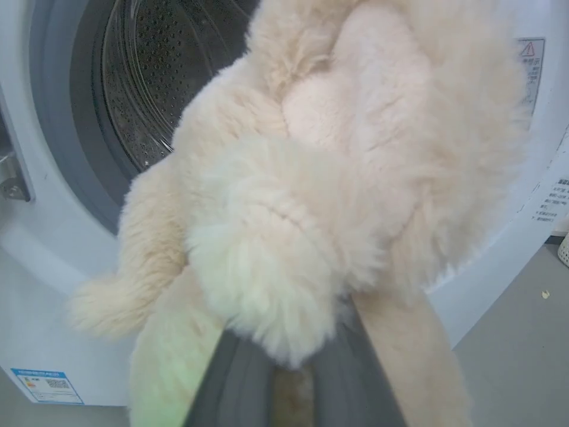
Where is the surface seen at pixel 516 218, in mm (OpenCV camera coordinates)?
(222, 5, 266)

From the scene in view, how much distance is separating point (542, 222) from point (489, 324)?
1.977 ft

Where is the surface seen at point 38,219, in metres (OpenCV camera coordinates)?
(-0.221, 0.006, 0.260)

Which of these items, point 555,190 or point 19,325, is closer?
point 555,190

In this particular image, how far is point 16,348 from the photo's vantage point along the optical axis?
34.0cm

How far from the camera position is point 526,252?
0.294 m

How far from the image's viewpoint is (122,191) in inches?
10.68

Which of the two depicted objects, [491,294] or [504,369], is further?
[504,369]

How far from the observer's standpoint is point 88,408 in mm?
461

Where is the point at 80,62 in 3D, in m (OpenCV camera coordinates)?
(-0.142, -0.105, 0.198)

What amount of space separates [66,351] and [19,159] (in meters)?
0.247

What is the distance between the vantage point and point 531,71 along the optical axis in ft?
0.670

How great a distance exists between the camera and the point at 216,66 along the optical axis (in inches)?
21.06

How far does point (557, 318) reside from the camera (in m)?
0.773

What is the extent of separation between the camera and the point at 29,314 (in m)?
0.306

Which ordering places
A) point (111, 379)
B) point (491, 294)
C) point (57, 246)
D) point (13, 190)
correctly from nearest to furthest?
point (13, 190) < point (57, 246) < point (491, 294) < point (111, 379)

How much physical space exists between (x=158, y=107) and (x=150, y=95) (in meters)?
0.025

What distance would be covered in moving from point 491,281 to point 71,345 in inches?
19.41

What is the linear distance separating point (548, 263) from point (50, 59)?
1.384 metres

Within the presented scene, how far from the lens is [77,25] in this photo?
17.6 cm

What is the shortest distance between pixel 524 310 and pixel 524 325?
0.197 ft

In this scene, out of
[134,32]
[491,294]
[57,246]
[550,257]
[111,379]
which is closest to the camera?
[57,246]

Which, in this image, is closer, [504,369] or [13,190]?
[13,190]
